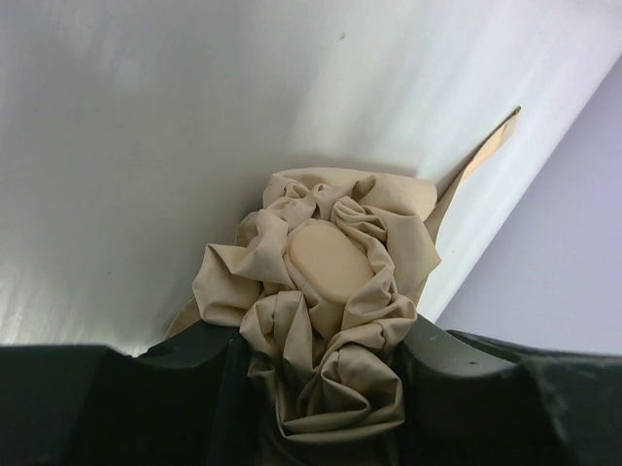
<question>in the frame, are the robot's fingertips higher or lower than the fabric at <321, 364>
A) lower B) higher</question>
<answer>B</answer>
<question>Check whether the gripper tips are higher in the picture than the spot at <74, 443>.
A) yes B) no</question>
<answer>A</answer>
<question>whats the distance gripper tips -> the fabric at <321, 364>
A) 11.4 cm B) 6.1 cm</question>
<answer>B</answer>
